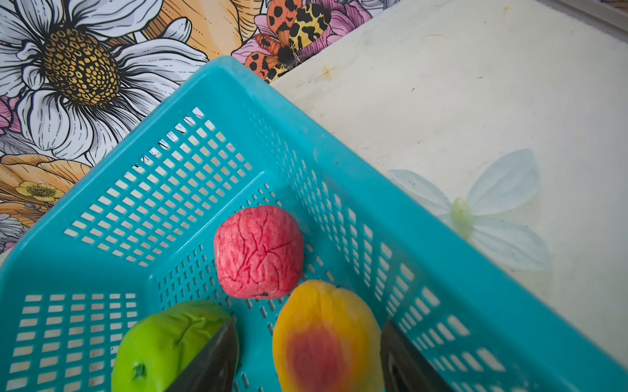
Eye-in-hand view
What is the depth gap between the gripper fingertips and the green fruit seen at x=162, y=343, along the approach direction only?
=> 0.02 m
Please check if the fingers are aligned to the orange-yellow fruit seen at x=319, y=330 within 0.02 m.
=> yes
How much do the fingers need to go left or right to get in line with the green fruit seen at x=162, y=343?
=> left 0.09 m
Figure out if the end effector must move up or down in its own image frame to point at the green fruit seen at x=162, y=343.
=> down
